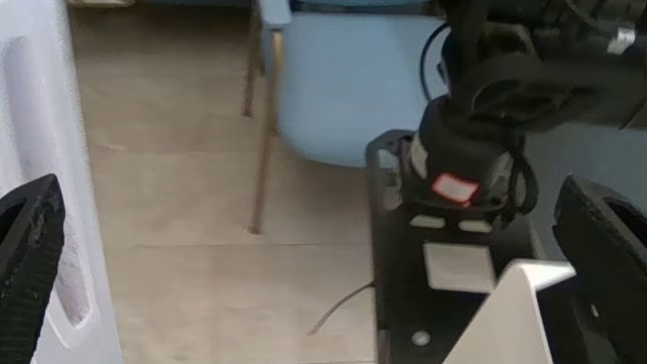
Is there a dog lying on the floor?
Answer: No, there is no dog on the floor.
Quick one: depth of the spot at pixel (226, 159)? No need to be exact. Answer in a sentence.
Answer: The range from the camera to the spot at pixel (226, 159) is 6 ft.
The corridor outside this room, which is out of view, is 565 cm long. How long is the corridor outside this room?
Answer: The corridor outside this room is 565 cm long.
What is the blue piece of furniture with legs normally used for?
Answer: Sitting on
Tell me how far into the scene the spot at pixel (97, 87) sits, measured from the camera. No need to be exact. Answer in a sentence.
Answer: Measured from the camera, the spot at pixel (97, 87) is 6 ft away.
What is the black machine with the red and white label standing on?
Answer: It is standing on a flat black base.
Which one is more distant from the lens: the spot at pixel (396, 241) or the blue chair @ (359, 3)? Answer in a sentence.
Answer: Of the pair the spot at pixel (396, 241) and the blue chair @ (359, 3), the one farther out is the blue chair @ (359, 3).
How far away from the viewer does the spot at pixel (497, 167) sit? No need to be exact. Answer in a sentence.
Answer: The spot at pixel (497, 167) lies at roughly 2 ft from the camera.
